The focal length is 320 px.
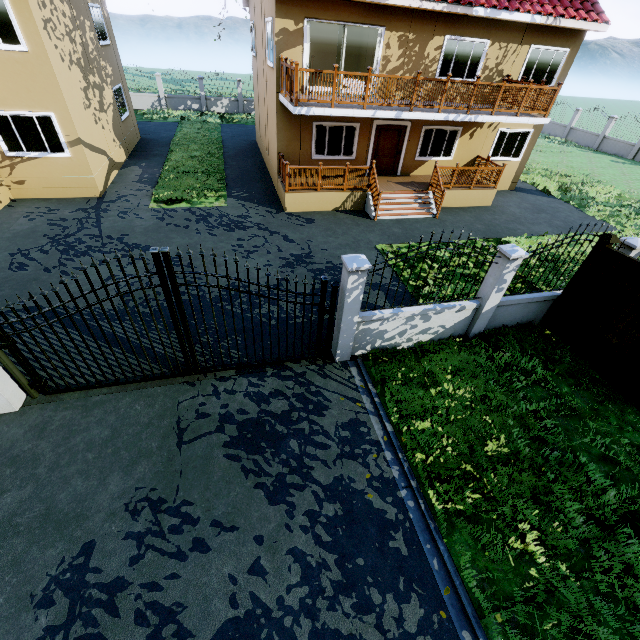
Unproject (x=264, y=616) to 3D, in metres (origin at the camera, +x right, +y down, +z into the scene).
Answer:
(-0.68, 3.66, 3.95)

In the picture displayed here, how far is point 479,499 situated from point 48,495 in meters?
6.58

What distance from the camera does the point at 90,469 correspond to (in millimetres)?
5086

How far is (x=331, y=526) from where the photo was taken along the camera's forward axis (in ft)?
15.5

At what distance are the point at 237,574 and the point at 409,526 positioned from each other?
8.29 feet

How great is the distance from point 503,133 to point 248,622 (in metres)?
19.6

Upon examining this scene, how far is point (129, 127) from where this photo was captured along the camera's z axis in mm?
17922

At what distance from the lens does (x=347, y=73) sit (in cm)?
981

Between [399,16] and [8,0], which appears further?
[399,16]

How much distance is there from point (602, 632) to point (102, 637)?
20.0 ft

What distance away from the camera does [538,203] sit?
16.2m

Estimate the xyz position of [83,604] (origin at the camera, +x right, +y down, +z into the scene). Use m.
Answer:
(-2.89, 3.48, 3.91)

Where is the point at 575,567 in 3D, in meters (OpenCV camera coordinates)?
(3.69, 3.57, 4.62)

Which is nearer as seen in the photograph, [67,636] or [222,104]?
[67,636]

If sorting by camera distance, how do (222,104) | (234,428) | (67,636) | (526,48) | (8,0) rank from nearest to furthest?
1. (67,636)
2. (234,428)
3. (8,0)
4. (526,48)
5. (222,104)

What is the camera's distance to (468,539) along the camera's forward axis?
15.7ft

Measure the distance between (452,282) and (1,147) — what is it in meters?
16.1

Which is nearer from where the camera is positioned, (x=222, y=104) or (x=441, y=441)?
(x=441, y=441)

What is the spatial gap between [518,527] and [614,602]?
52.3 inches

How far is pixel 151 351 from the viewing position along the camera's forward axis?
706 centimetres

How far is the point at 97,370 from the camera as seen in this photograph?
259 inches

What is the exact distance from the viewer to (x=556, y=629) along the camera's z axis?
3961 millimetres

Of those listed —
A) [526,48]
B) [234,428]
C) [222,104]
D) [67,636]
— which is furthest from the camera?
[222,104]
